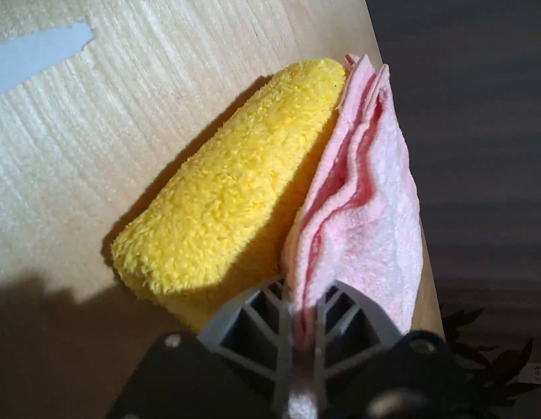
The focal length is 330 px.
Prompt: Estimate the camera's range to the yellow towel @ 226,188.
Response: Around 12.3 cm.

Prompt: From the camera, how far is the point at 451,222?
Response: Roughly 107.6 cm from the viewpoint.

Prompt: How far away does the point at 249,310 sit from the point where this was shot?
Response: Maybe 9.8 cm.

